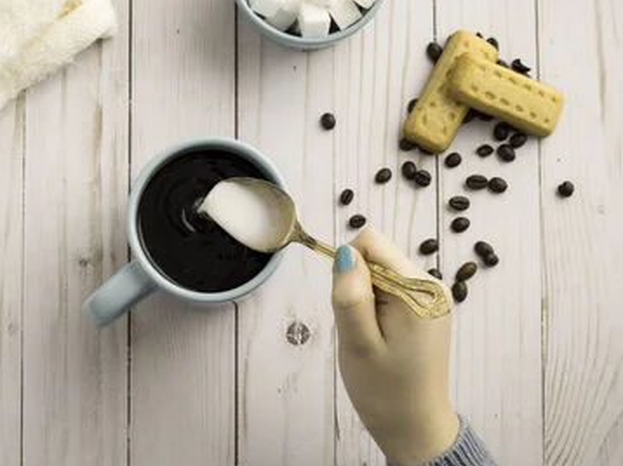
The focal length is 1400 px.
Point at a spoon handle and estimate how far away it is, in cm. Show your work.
Pixel: (395, 284)
Edges: (298, 237), (449, 310)
Apparent size = √((449 - 298)² + (310 - 237)²) = 168 px
Real size ≈ 8.5 cm
Depth = focal length × real size / apparent size = 1400 × 8.5 / 168 = 70.8 cm
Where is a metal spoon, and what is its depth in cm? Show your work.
Pixel: (294, 233)
Edges: (216, 186), (449, 310)
Apparent size = √((449 - 216)² + (310 - 186)²) = 264 px
Real size ≈ 14.2 cm
Depth = focal length × real size / apparent size = 1400 × 14.2 / 264 = 75.3 cm
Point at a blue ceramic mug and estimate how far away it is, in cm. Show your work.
Pixel: (141, 263)
Edges: (103, 326), (249, 145)
Apparent size = √((249 - 103)² + (326 - 145)²) = 233 px
Real size ≈ 12.6 cm
Depth = focal length × real size / apparent size = 1400 × 12.6 / 233 = 75.7 cm
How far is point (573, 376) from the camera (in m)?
0.853
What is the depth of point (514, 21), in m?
0.860
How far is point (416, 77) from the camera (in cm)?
85.5
